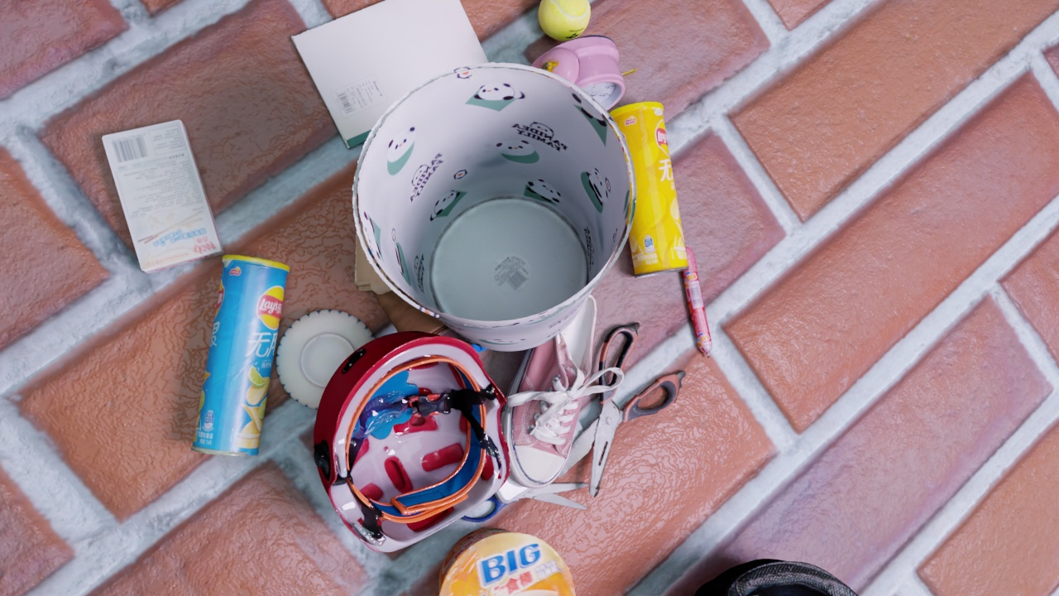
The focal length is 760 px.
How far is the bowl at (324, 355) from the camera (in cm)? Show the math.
Opposite edges: (355, 316), (290, 397)
Physical size across the line of sight ≈ 11.6 cm
Size in the image = √((355 - 290)² + (397 - 316)²) = 104 px
Distance from the camera = focal length · physical size / size in the image = 760 · 11.6 / 104 = 84.8 cm
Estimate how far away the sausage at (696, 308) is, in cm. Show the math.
Opposite edges: (686, 247), (707, 355)
Physical size across the line of sight ≈ 14.3 cm
Size in the image = √((707 - 686)² + (355 - 247)²) = 110 px
Distance from the camera = focal length · physical size / size in the image = 760 · 14.3 / 110 = 98.8 cm
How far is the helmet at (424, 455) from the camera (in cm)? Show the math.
Opposite edges: (404, 331), (403, 549)
Physical size across the line of sight ≈ 23.2 cm
Size in the image = √((404 - 403)² + (549 - 331)²) = 218 px
Distance from the camera = focal length · physical size / size in the image = 760 · 23.2 / 218 = 80.9 cm
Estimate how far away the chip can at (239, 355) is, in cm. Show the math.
Opposite edges: (257, 257), (224, 454)
Physical size across the line of sight ≈ 21.8 cm
Size in the image = √((257 - 224)² + (454 - 257)²) = 200 px
Distance from the camera = focal length · physical size / size in the image = 760 · 21.8 / 200 = 82.8 cm
